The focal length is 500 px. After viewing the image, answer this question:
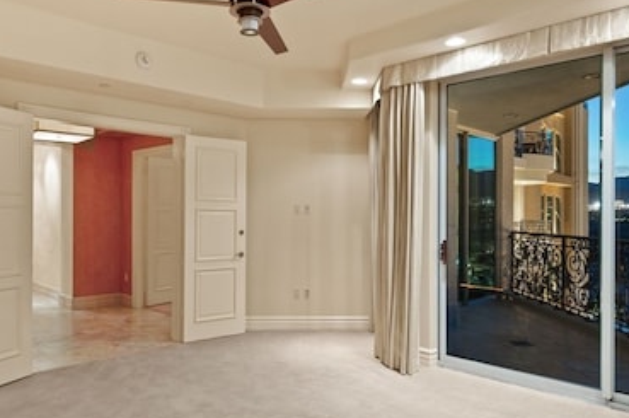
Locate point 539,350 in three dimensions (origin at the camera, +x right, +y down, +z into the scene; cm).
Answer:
(193, 122, 431)

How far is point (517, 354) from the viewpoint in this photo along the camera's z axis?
14.1 feet

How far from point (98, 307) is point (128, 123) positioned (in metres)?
3.31

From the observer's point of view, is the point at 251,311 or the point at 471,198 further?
the point at 251,311

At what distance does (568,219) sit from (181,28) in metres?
3.46

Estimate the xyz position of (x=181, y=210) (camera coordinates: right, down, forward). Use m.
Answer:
(-1.38, 0.02, 5.15)

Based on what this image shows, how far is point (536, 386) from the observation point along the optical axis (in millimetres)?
3726

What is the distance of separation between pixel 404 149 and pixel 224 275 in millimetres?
2439

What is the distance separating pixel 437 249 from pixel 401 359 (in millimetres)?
976

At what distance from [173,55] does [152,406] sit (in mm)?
2959

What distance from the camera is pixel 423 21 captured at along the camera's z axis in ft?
12.2

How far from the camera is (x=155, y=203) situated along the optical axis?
6.94m

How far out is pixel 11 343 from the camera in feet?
12.8

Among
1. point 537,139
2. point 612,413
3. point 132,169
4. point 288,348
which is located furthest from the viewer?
point 132,169

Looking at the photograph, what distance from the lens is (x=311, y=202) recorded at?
5714mm

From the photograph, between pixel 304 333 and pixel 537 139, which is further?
pixel 304 333

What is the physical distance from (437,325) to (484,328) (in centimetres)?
56

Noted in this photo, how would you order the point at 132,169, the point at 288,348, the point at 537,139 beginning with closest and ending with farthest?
the point at 537,139
the point at 288,348
the point at 132,169

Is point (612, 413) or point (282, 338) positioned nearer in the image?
point (612, 413)

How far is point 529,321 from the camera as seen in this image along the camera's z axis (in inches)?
180

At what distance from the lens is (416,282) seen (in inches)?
163

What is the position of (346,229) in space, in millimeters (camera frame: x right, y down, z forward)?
(364, 233, 5696)

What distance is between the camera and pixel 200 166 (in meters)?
5.21
